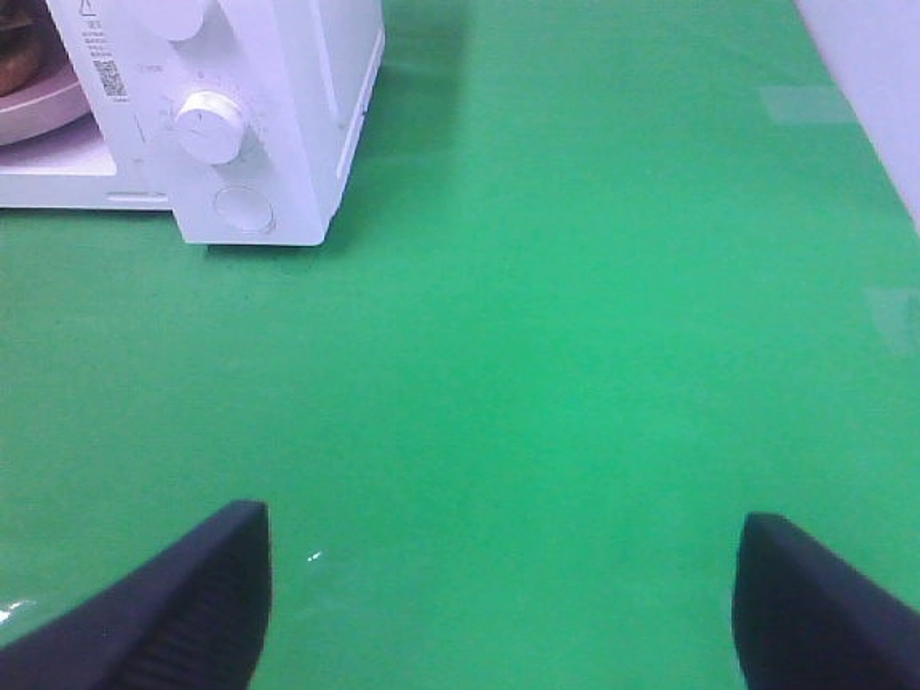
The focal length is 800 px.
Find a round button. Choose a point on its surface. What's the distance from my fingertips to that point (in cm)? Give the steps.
Where the fingertips would meet: pixel (512, 561), depth: about 12.0 cm
Round button: pixel (240, 206), depth: about 50.7 cm
Ahead = object depth - fingertip depth = 50.7 - 12.0 = 38.7 cm
Right of the fingertips: about -17.1 cm
Down from the fingertips: about -12.4 cm
Total distance = sqrt(ahead^2 + right^2 + down^2) = sqrt(38.7^2 + (-17.1)^2 + (-12.4)^2) = 44.1 cm
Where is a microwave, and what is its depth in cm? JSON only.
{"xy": [214, 112], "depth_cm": 44.3}
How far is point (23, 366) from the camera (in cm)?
47.5
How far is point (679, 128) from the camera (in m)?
0.635
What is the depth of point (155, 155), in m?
0.482
